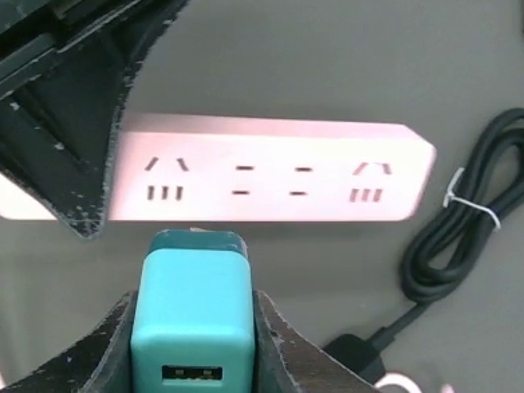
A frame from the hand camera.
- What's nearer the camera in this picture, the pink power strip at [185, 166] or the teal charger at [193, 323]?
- The closer one is the teal charger.
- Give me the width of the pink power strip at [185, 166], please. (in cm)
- Approximately 4.7 cm.
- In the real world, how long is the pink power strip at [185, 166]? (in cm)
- Around 14.9 cm, longest side.
